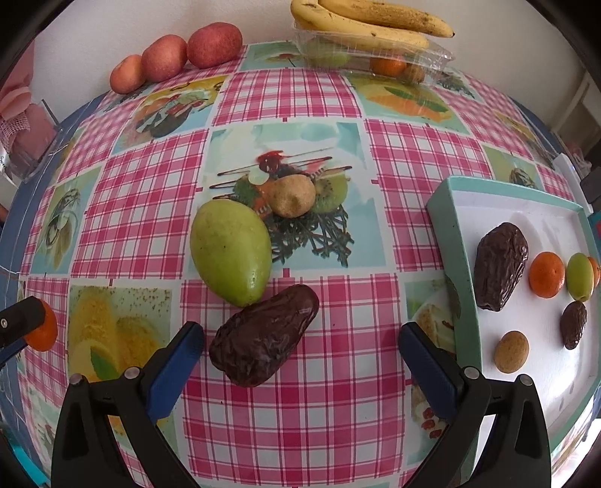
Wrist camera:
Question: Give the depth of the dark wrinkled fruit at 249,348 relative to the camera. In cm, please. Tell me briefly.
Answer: The dark wrinkled fruit at 249,348 has a depth from the camera of 8.4 centimetres.

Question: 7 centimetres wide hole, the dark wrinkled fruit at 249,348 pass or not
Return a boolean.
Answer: true

